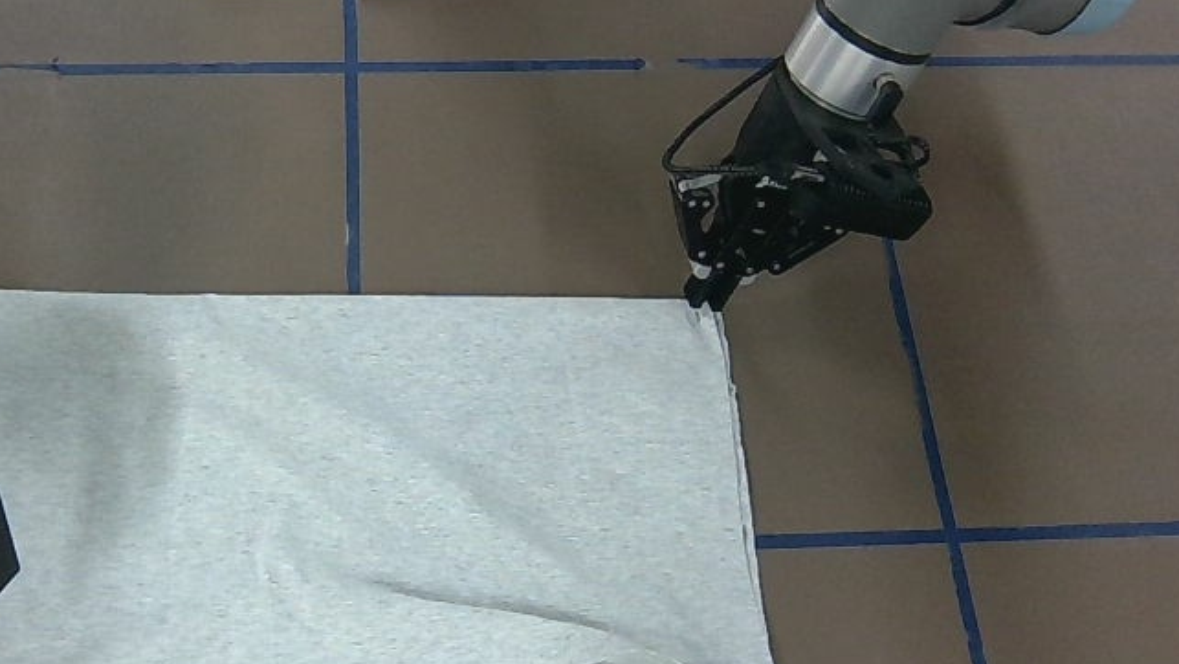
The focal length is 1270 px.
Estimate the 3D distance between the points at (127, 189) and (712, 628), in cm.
52.4
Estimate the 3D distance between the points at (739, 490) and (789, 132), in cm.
23.5
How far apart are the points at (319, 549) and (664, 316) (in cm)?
29.4
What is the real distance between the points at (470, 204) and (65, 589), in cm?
40.2
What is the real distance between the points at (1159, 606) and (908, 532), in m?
0.170
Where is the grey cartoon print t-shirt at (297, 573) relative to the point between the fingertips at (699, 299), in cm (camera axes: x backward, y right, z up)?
9.7, -27.6, -18.1
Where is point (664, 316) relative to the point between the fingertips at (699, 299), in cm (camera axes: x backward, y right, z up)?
0.6, -2.6, -1.2
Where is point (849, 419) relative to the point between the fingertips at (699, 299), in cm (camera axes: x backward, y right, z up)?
1.7, 10.2, -8.5
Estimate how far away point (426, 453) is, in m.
0.844
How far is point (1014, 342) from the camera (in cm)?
92.3
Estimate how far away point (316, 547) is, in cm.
82.7
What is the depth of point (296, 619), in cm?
80.9
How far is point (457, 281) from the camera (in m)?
0.922
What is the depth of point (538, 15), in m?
1.029
